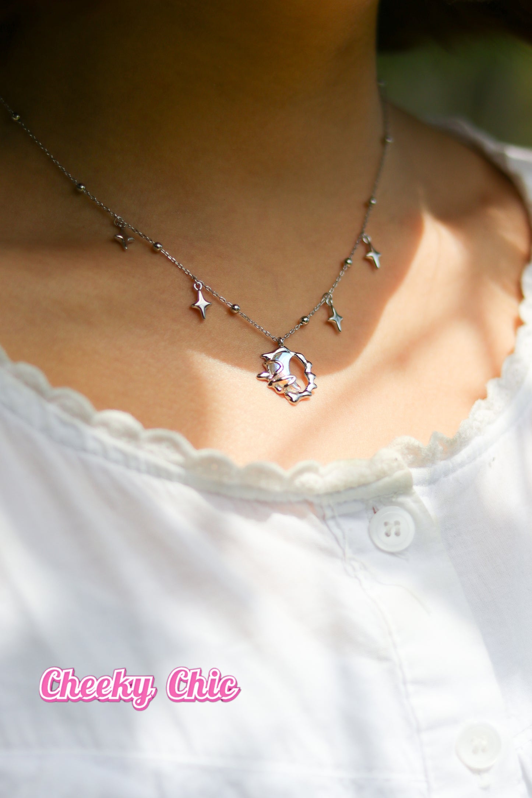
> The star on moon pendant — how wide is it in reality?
0.016 metres.
